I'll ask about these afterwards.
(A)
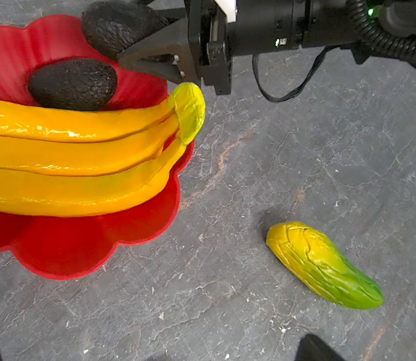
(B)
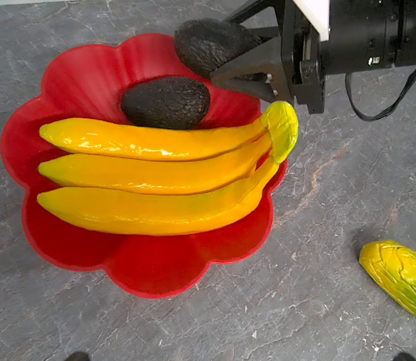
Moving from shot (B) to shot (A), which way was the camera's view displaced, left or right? right
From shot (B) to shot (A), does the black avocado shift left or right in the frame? left
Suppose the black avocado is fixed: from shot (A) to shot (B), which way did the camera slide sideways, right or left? left
